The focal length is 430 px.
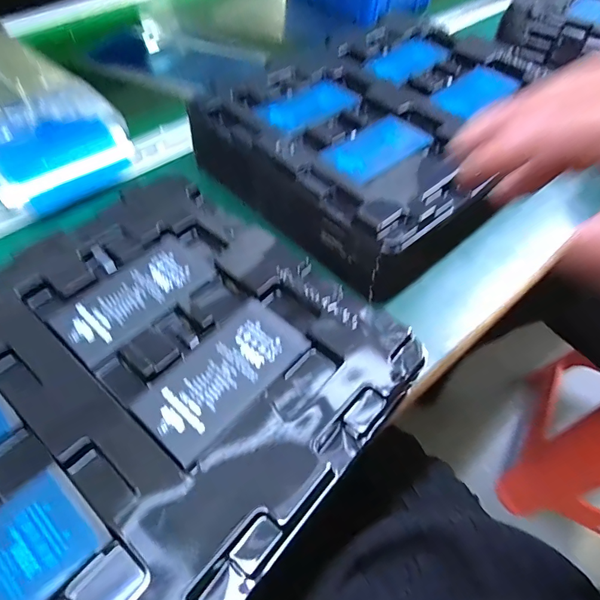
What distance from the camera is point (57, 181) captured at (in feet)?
1.100

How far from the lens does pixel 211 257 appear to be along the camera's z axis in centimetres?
26.4

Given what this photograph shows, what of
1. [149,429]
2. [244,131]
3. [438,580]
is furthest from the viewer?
[438,580]

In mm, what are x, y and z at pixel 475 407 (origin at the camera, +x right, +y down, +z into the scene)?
(395, 242, 971)

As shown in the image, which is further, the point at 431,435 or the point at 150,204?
the point at 431,435

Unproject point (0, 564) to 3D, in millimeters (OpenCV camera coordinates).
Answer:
(-117, 103, 168)

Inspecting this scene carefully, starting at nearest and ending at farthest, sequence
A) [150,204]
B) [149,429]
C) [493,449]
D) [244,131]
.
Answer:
[149,429] < [150,204] < [244,131] < [493,449]

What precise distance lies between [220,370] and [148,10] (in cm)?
60.6

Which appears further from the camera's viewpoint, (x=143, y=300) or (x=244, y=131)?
(x=244, y=131)

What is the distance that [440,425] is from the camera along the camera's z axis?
1024mm

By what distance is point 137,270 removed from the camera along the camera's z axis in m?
0.258

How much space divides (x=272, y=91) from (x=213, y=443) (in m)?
0.286

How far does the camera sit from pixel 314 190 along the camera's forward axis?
0.289 metres

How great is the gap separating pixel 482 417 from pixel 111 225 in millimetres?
926

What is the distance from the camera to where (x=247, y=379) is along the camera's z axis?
0.718 ft

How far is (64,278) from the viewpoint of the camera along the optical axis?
0.817 feet

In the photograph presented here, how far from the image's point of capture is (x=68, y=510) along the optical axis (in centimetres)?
18.0

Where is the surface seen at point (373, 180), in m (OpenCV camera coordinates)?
(0.048, -0.079, 0.286)

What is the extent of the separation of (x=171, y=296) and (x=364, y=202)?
0.430ft

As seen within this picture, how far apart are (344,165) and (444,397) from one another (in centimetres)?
84.1

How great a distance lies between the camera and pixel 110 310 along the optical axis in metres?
0.242

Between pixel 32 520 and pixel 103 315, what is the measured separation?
0.103 metres

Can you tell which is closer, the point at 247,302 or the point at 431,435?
the point at 247,302
